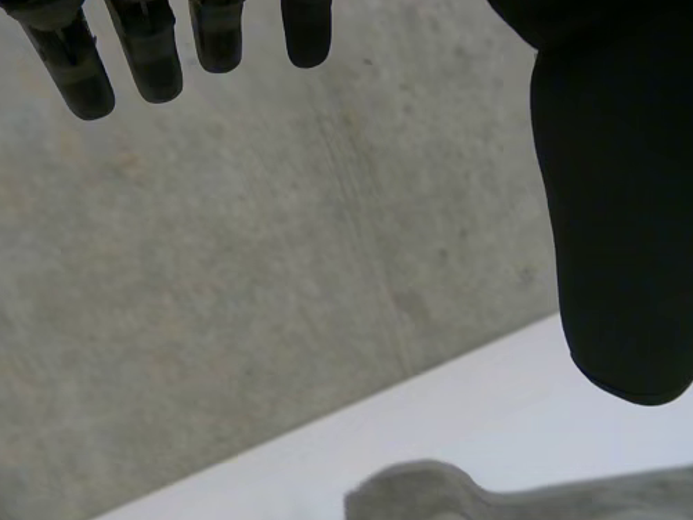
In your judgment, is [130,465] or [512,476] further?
[130,465]

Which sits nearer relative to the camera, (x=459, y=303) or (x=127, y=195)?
(x=127, y=195)

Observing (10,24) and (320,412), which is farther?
(320,412)

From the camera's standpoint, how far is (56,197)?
2.050ft

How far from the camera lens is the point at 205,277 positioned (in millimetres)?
681

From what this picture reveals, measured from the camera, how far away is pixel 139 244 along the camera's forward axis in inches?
25.81

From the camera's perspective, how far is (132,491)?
68.9cm

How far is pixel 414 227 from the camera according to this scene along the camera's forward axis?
2.453ft

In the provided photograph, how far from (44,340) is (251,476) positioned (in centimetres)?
30.0

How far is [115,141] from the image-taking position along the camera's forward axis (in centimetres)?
63.5

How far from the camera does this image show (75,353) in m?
0.651

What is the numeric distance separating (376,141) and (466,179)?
140 mm

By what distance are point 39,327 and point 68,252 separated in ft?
0.320

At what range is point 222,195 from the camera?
0.675 metres

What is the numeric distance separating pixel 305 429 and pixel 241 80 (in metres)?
0.460

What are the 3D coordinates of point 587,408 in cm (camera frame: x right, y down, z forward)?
(25.5, 15.8, 57.9)

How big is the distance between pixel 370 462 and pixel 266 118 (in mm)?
431

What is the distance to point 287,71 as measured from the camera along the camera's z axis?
2.223 ft

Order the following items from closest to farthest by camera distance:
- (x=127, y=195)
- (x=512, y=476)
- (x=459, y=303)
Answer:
(x=512, y=476)
(x=127, y=195)
(x=459, y=303)

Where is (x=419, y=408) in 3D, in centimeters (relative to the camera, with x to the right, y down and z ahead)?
(9.2, 18.8, 68.8)

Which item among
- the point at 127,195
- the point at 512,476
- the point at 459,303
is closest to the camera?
the point at 512,476

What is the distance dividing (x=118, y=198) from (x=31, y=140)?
0.374 feet

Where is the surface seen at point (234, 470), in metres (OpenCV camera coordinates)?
(-0.144, 0.270, 0.685)
